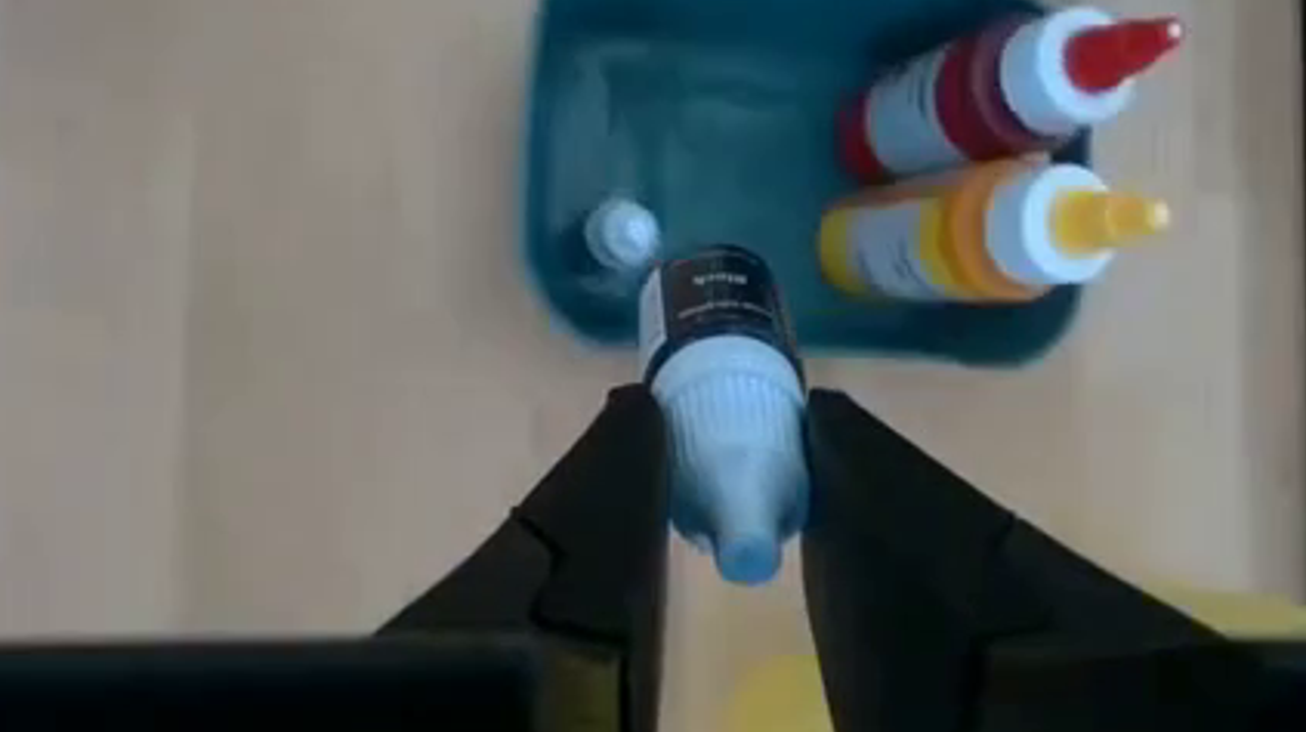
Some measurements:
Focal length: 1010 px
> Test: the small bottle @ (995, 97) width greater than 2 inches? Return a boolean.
false
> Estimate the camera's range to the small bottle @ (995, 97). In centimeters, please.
24.5 centimeters
